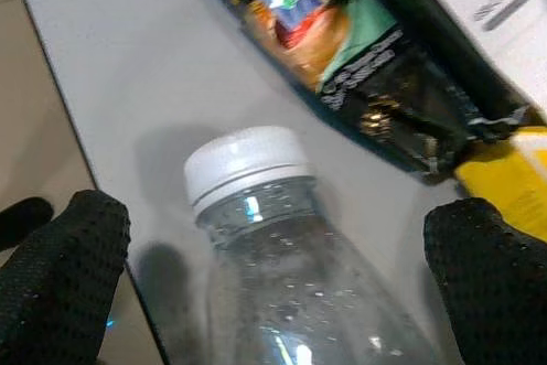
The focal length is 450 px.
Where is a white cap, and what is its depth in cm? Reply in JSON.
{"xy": [247, 158], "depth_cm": 9.8}
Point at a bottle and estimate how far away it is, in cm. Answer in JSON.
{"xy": [318, 358], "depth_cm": 8.1}
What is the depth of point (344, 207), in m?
0.134
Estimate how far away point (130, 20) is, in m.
0.144
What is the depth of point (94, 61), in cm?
13.8
